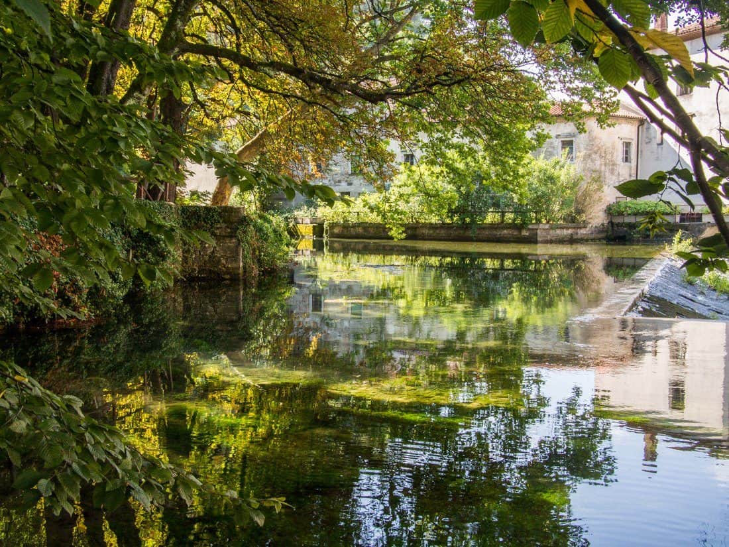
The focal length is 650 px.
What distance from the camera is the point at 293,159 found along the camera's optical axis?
46.2ft

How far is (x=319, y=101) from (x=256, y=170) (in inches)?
319

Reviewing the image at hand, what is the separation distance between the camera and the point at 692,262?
1.50 m

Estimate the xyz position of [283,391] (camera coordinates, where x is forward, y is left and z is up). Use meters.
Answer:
(6.09, 0.76, -1.11)

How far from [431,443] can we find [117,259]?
3.03 meters

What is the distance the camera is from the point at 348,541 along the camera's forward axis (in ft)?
10.7

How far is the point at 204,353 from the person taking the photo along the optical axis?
7.79m

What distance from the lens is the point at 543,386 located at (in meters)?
6.37

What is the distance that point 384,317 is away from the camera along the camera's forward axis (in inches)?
426

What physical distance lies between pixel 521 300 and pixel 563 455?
8591mm

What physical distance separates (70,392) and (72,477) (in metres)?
4.36

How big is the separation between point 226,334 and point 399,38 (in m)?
6.34

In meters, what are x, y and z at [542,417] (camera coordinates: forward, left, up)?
(5.34, -1.47, -1.19)

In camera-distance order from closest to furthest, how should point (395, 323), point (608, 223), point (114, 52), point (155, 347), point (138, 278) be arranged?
point (114, 52), point (155, 347), point (395, 323), point (138, 278), point (608, 223)

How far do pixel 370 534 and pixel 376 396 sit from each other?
8.76ft

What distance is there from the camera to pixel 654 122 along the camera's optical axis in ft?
3.83

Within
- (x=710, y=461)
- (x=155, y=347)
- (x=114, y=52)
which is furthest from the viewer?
(x=155, y=347)

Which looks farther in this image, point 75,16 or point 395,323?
point 395,323

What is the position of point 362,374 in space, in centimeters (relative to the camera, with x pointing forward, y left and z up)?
(688, 2, -107)

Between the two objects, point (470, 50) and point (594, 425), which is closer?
point (594, 425)

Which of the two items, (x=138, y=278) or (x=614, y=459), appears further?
(x=138, y=278)

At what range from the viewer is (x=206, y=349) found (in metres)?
8.03

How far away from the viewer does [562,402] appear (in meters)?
5.76
